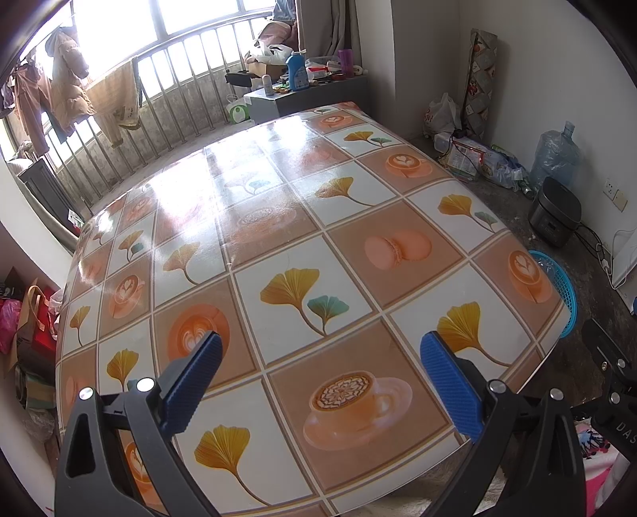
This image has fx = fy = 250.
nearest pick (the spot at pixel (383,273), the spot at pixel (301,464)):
the spot at pixel (301,464)
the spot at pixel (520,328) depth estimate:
0.14 m
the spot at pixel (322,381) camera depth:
0.15 m
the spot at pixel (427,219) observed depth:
0.23 m
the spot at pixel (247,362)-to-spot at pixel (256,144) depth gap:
0.22 m
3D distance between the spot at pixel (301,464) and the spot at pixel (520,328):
0.19 m
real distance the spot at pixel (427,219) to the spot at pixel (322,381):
0.18 m
